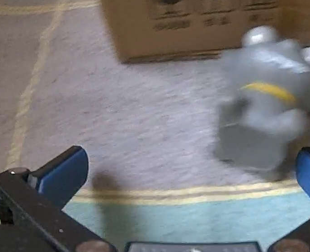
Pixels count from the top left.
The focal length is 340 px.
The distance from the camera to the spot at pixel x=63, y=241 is 0.070 m.
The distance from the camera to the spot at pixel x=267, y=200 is 0.149 m.
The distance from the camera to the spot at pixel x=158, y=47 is 0.193 m.
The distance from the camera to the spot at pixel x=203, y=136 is 0.172 m.
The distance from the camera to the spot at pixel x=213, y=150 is 0.167 m.
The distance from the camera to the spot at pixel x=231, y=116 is 0.133 m.
